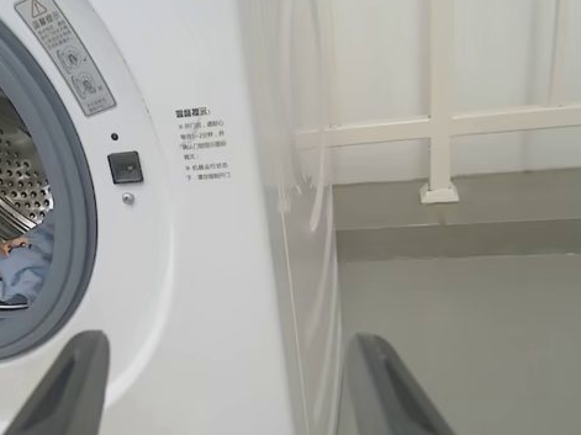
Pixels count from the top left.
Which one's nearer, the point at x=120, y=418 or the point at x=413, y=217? the point at x=120, y=418
